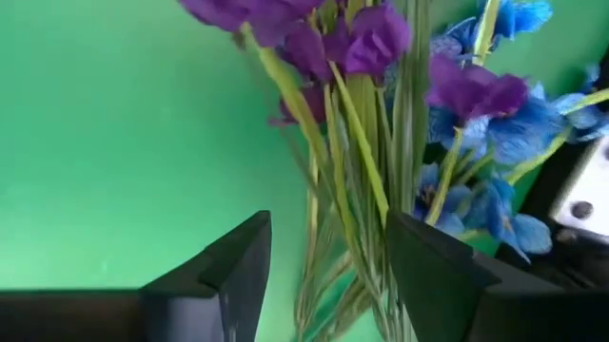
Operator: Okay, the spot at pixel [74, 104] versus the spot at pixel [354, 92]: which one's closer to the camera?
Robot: The spot at pixel [354, 92]
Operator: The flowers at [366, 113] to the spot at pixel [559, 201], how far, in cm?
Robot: About 11.1 cm
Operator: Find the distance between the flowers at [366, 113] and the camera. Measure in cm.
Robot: About 12.2 cm
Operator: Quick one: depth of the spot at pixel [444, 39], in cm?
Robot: About 13.0 cm
